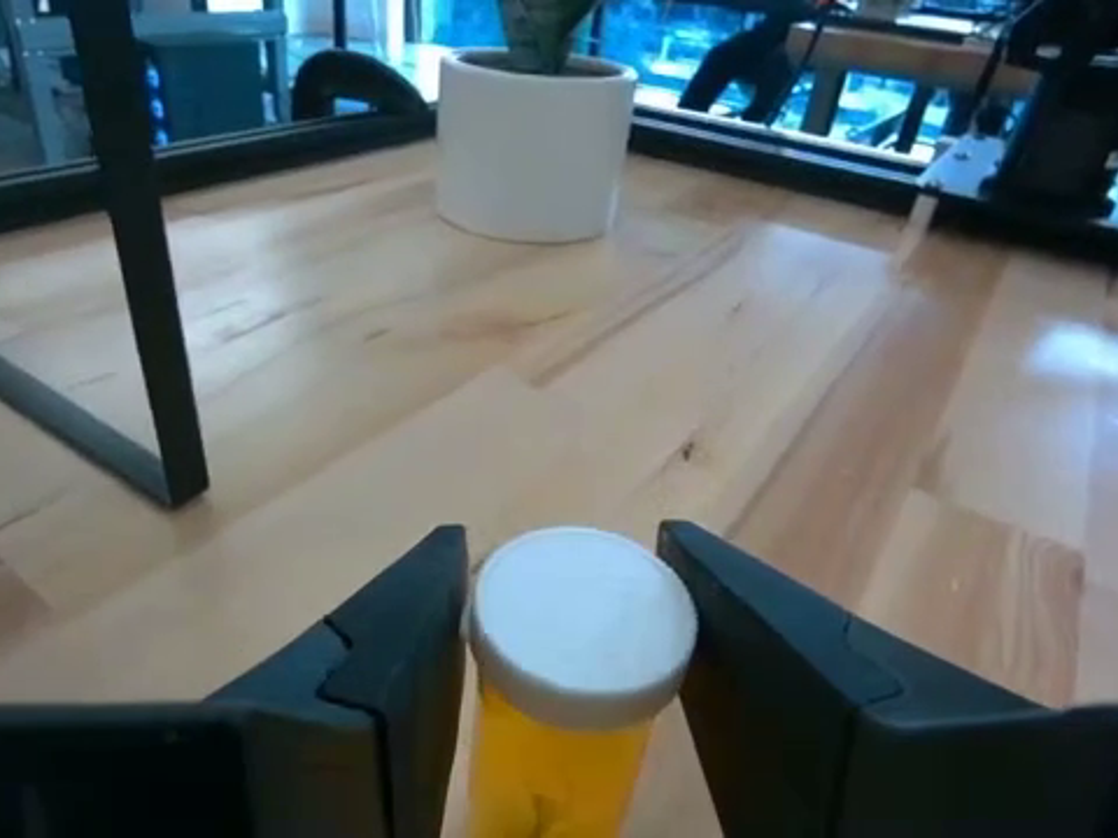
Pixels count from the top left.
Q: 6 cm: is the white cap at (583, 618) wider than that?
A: No.
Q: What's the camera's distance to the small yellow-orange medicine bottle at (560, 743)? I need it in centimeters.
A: Approx. 8.5 cm.
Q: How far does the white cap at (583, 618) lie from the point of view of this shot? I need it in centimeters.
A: Approx. 8.5 cm.
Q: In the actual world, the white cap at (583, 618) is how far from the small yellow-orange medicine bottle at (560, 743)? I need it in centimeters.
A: Approx. 1.4 cm.
